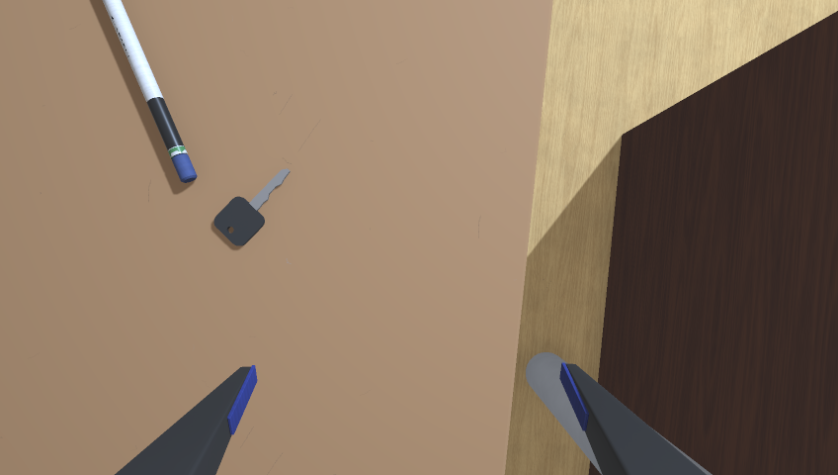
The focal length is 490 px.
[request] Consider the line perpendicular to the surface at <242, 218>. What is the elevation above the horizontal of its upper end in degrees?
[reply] 90
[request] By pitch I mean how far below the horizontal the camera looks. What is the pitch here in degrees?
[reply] 89
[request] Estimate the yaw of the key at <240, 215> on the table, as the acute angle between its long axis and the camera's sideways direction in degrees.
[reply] 46
